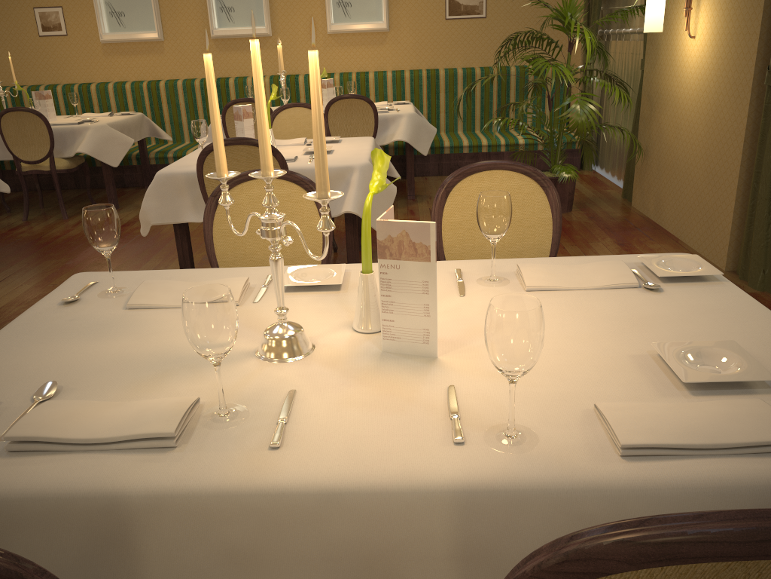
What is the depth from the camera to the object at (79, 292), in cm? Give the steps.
Edges: (63, 302), (97, 281)
Actual span across the line of sight ≈ 10.4 cm
Apparent span = √((97 - 63)² + (302 - 281)²) = 40 px
Focal length ≈ 670 px
Depth = focal length · actual span / apparent span = 670 · 10.4 / 40 = 174.2 cm
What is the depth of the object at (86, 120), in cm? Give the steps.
Edges: (77, 123), (98, 120)
Actual span across the line of sight ≈ 19.7 cm
Apparent span = √((98 - 77)² + (123 - 120)²) = 21 px
Depth = focal length · actual span / apparent span = 670 · 19.7 / 21 = 628.5 cm
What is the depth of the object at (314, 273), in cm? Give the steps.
Edges: (285, 276), (344, 274)
Actual span across the line of sight ≈ 15.4 cm
Apparent span = √((344 - 285)² + (276 - 274)²) = 59 px
Depth = focal length · actual span / apparent span = 670 · 15.4 / 59 = 174.9 cm
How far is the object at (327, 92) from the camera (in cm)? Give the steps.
Edges: (321, 79), (323, 109)
Actual span across the line of sight ≈ 27.0 cm
Apparent span = √((323 - 321)² + (109 - 79)²) = 30 px
Depth = focal length · actual span / apparent span = 670 · 27.0 / 30 = 603.0 cm
